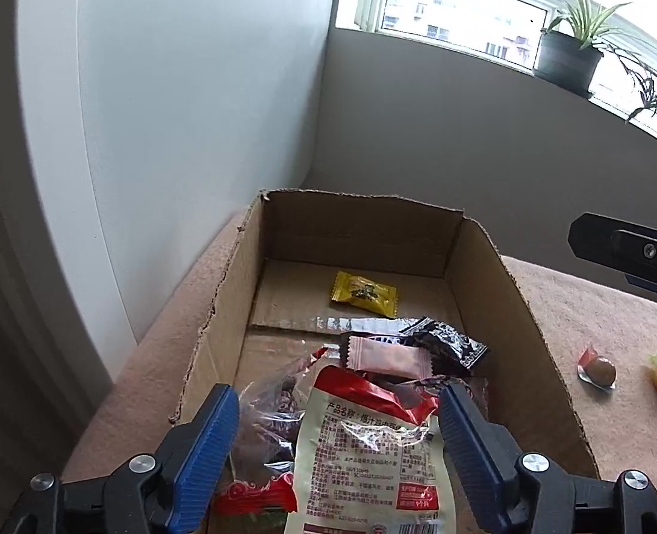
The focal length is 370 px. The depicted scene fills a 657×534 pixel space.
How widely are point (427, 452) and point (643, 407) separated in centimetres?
23.5

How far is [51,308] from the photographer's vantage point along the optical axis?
6.13 inches

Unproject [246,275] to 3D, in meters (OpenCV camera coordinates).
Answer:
(-0.052, 0.005, 0.232)

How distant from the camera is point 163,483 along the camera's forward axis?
2.61 inches

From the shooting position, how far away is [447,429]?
0.098 meters

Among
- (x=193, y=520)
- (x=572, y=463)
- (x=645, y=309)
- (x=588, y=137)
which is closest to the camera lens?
(x=193, y=520)

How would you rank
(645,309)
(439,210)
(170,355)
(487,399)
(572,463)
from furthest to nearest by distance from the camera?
(645,309) > (439,210) > (170,355) > (487,399) > (572,463)

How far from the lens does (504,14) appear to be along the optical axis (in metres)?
1.073

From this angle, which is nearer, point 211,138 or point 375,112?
point 211,138

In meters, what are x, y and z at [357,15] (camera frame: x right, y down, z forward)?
(0.097, -0.926, 1.130)

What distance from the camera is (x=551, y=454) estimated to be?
0.138 meters

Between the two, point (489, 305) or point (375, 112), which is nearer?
point (489, 305)

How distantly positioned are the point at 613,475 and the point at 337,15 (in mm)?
778

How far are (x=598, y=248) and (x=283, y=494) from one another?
15.2 centimetres

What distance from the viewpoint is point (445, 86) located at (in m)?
0.636

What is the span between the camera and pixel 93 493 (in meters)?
0.061

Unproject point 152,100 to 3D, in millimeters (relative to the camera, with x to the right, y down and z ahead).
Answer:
(-107, -102, 192)

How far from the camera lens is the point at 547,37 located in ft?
1.838

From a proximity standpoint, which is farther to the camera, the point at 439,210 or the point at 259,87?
the point at 259,87

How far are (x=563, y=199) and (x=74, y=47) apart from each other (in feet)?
2.869

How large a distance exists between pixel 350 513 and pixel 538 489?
8.5 cm

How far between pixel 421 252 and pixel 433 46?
52.6cm

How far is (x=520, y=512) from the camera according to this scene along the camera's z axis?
57mm
